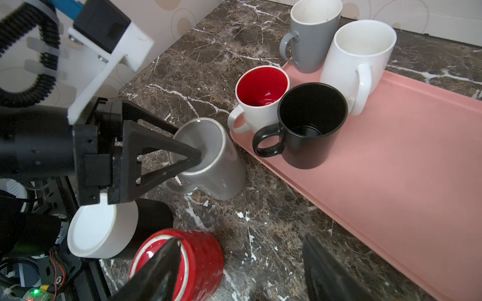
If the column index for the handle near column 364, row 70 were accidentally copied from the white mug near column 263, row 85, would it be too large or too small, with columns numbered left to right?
too small

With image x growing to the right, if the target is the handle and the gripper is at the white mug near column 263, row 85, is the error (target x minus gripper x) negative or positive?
positive

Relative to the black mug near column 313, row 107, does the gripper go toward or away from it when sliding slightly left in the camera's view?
away from

